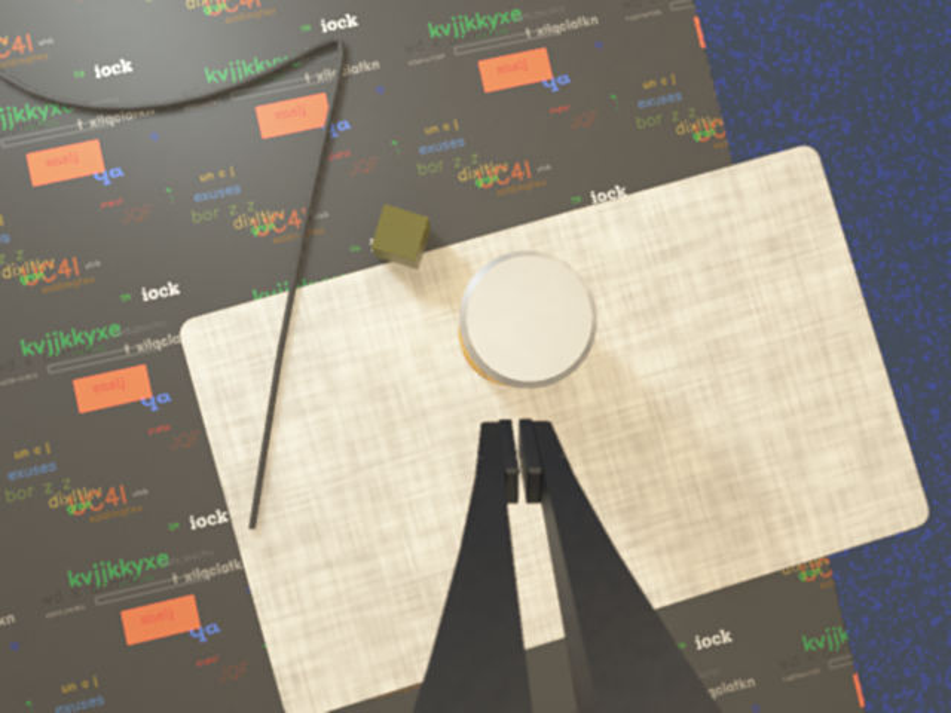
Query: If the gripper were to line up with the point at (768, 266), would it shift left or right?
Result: Going by the photo, right.
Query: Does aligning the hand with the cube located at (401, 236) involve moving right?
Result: no
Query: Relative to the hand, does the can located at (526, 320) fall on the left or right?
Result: Right.
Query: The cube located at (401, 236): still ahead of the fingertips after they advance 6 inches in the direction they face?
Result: yes
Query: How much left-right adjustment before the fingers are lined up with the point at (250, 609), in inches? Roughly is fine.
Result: For the point at (250, 609): 6 inches to the left.
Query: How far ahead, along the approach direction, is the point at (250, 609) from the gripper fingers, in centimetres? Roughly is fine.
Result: Around 21 centimetres to go.
